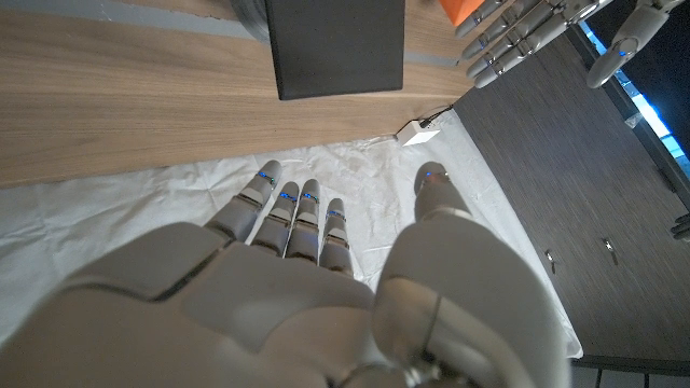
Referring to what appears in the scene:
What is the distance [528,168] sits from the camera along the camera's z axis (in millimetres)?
1634

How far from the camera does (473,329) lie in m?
0.043

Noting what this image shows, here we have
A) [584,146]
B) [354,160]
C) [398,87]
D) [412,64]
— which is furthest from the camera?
[584,146]

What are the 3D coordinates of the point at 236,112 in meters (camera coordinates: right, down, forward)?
(-0.168, -0.131, 0.386)

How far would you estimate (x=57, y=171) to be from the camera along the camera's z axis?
1.096 ft

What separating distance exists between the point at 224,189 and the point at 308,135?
0.699 feet

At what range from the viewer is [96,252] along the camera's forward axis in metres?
0.333

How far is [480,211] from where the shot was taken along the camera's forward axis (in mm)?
840

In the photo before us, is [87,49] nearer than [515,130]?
Yes

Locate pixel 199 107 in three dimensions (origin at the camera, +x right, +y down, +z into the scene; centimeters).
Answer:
(-20.2, -12.4, 34.4)

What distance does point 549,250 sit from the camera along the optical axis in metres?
1.631

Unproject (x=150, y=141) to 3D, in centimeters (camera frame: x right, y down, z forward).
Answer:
(-28.5, -8.1, 35.9)

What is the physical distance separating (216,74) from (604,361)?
243.2 cm

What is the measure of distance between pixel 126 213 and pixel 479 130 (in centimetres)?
208.2

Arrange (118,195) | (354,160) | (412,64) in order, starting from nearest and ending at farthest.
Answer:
(118,195) < (412,64) < (354,160)

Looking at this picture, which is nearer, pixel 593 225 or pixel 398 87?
pixel 398 87

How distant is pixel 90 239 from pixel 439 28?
0.629m

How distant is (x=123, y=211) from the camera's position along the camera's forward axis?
36.9 centimetres

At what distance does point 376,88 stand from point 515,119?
189.6 cm

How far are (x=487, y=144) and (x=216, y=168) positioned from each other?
6.316 ft

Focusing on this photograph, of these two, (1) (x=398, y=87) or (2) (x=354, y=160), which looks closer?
(1) (x=398, y=87)

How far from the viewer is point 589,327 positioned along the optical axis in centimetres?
154.7

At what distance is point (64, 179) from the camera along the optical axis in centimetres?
35.0
